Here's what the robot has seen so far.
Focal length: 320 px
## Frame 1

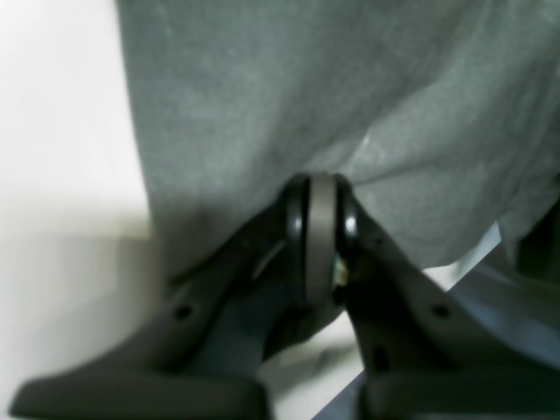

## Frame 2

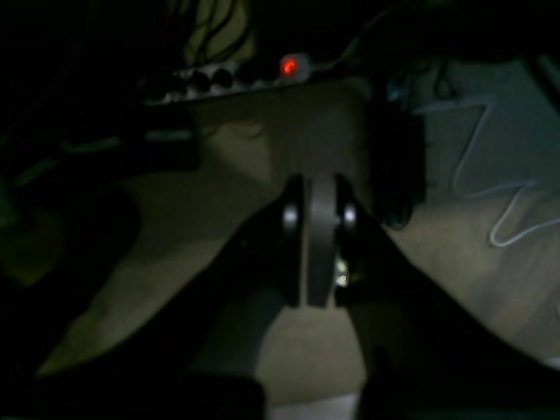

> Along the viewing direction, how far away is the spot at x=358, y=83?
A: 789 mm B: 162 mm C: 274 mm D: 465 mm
C
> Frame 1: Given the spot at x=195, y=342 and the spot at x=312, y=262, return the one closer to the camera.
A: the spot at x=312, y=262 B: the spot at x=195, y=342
B
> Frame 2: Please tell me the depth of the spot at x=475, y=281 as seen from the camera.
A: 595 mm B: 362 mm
B
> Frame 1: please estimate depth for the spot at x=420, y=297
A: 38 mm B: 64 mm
B
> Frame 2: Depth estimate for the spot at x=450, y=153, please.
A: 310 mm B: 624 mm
A
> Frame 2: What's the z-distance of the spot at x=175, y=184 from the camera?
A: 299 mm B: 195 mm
A
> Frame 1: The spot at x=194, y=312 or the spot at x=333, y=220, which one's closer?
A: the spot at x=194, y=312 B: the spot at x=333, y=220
A
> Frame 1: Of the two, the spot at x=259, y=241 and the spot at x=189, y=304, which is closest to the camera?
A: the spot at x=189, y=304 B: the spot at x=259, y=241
A
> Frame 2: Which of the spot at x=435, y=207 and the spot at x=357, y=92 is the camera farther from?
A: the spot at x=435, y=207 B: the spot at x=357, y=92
A
